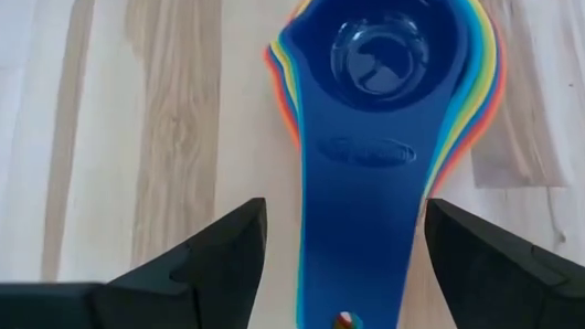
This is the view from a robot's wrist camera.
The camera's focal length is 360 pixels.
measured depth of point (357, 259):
4.3 inches
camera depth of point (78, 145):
8.7 inches
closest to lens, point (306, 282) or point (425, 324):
Point (306, 282)
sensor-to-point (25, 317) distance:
1.4 inches
